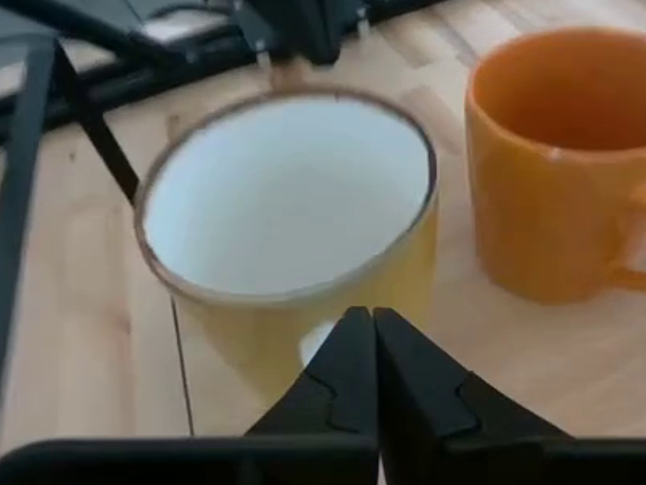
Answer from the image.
| the surface at [564, 87] depth | 23.8cm |
| the surface at [219, 176] distance to camera | 16.9cm |
| estimated depth of the surface at [290, 142] | 16.9cm |
| the surface at [464, 12] distance from viewpoint | 53.7cm |
